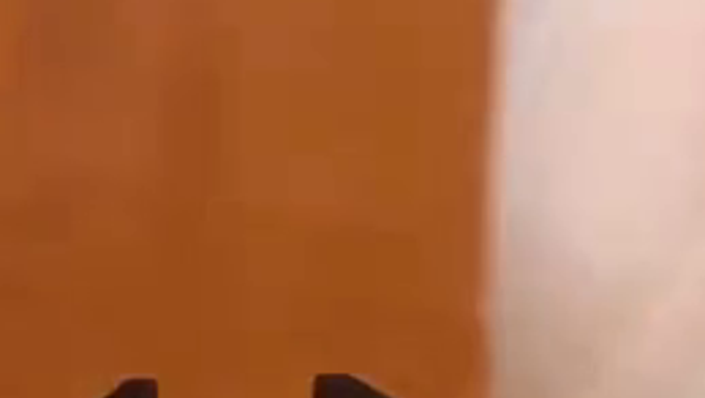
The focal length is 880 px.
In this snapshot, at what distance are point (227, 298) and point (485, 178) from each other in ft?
0.204

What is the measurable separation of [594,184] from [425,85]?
4.1cm

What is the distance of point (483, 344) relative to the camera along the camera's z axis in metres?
0.201

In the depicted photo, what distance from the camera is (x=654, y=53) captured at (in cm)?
20.6

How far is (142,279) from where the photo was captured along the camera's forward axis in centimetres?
19.5

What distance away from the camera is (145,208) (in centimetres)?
19.7

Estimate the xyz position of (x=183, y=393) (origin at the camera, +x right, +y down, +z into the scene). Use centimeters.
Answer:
(-3.7, 4.3, 19.1)

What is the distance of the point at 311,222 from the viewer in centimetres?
19.7

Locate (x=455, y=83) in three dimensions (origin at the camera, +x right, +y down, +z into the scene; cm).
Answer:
(2.1, -2.5, 20.3)

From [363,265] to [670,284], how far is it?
0.064 m

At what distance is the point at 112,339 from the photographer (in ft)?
0.631

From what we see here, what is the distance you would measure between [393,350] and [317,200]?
0.120ft

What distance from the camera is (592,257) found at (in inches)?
7.98

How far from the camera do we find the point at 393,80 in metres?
0.202

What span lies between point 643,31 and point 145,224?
11.4 cm

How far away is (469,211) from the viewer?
0.201 metres

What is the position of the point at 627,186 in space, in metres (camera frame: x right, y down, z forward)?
(0.057, -0.002, 0.204)

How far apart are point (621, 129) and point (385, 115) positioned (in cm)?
5.0
